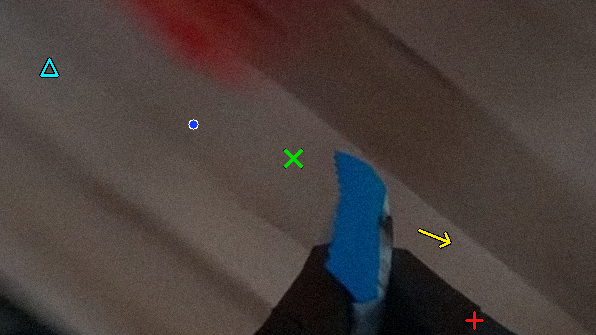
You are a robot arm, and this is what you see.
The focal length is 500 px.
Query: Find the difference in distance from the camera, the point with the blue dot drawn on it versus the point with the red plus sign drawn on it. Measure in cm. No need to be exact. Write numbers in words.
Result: Fifteen centimetres.
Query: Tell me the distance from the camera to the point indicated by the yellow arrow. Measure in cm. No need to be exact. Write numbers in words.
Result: Twenty centimetres.
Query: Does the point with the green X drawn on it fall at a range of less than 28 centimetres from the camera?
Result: Yes.
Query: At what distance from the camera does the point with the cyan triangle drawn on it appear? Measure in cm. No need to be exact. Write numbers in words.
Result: Twenty-three centimetres.
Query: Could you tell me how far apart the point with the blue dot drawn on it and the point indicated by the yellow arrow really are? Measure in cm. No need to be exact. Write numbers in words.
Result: Twelve centimetres.
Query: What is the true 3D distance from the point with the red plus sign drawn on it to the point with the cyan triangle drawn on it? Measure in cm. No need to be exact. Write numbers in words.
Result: Twenty-two centimetres.
